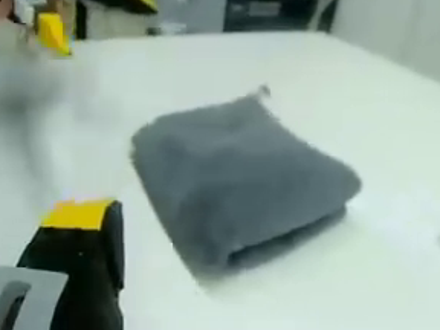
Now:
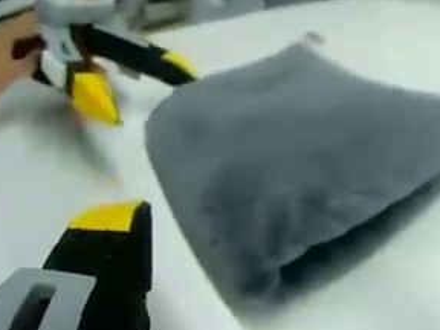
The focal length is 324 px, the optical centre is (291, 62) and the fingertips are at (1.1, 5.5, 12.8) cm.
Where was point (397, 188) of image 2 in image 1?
[301, 219]
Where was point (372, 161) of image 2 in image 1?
[289, 199]
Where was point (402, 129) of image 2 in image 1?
[312, 181]
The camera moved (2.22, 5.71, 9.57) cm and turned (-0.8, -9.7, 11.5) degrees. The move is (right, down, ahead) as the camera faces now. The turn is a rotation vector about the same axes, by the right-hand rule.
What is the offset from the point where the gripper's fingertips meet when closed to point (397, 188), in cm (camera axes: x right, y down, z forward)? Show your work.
In image 1: (301, 219)
Lens distortion: too large to triangulate
Depth: about 14.4 cm
Right of the camera: about 5.2 cm
Down from the camera: about 6.2 cm
From the fingertips = (right, down, depth) - fingertips = (5.2, 6.2, 14.4) - (1.1, 5.5, 12.8) = (4.1, 0.7, 1.6) cm
Would closing now pinch that exact spot? no
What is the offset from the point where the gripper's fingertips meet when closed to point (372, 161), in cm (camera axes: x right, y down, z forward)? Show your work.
In image 1: (289, 199)
Lens distortion: too large to triangulate
Depth: about 15.7 cm
Right of the camera: about 4.1 cm
Down from the camera: about 5.0 cm
From the fingertips = (right, down, depth) - fingertips = (4.1, 5.0, 15.7) - (1.1, 5.5, 12.8) = (3.0, -0.5, 2.9) cm
Would closing now pinch that exact spot? no
